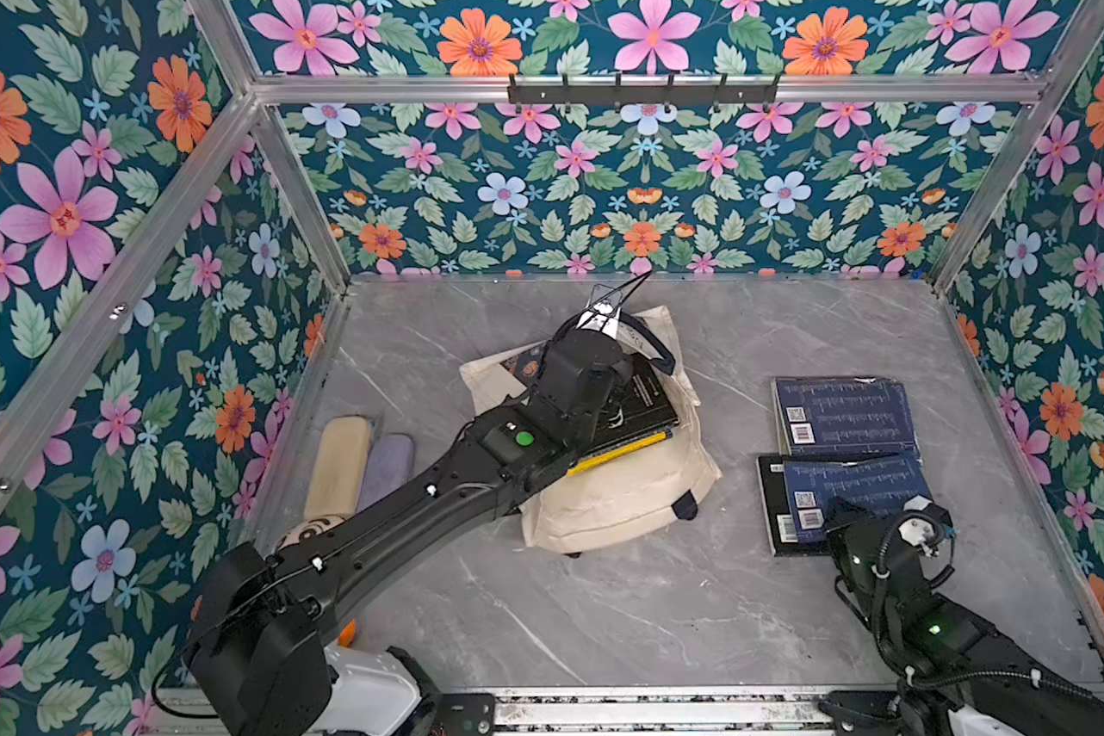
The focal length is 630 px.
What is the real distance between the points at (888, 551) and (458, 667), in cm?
54.1
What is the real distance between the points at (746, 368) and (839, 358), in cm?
16.7
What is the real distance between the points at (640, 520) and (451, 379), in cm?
40.6
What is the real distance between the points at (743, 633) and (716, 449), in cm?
26.7
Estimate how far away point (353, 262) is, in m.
1.241
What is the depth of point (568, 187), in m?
1.109
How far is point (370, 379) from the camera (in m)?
1.079
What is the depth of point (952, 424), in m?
1.024
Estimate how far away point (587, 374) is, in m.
0.567
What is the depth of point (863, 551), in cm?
65.5
